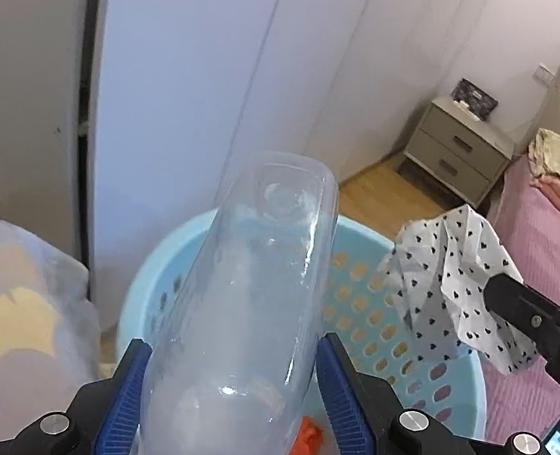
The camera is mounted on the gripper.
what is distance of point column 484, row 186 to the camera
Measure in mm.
1779 millimetres

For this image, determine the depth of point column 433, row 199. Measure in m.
1.984 metres

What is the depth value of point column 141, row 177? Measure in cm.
63.0 centimetres

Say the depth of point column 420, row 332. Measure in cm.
18.1 centimetres

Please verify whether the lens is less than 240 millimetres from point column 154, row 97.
No

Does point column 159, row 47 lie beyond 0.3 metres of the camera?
Yes

